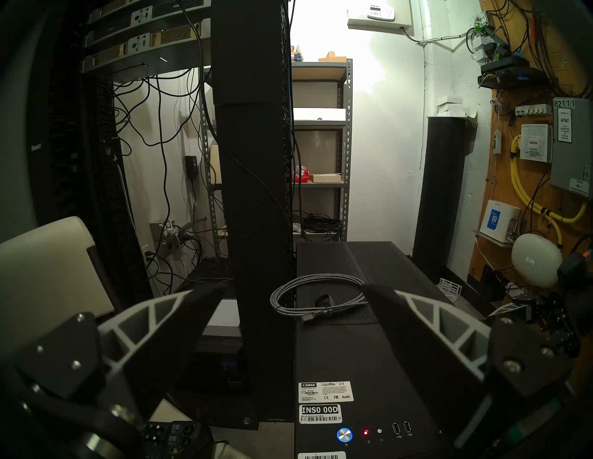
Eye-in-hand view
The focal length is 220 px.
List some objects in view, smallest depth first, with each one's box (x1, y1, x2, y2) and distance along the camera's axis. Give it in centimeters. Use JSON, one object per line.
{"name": "tall black column", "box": [212, 0, 294, 421], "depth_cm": 40.3}
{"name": "white cardboard box", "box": [437, 106, 467, 117], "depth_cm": 127.6}
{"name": "white cardboard box", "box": [435, 95, 463, 107], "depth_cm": 131.4}
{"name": "white cardboard box", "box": [437, 102, 465, 115], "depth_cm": 132.8}
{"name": "gray metal shelf", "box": [200, 59, 353, 256], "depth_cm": 135.1}
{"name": "white cardboard box", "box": [293, 108, 346, 121], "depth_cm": 137.2}
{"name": "tall black column", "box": [412, 117, 466, 284], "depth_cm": 140.9}

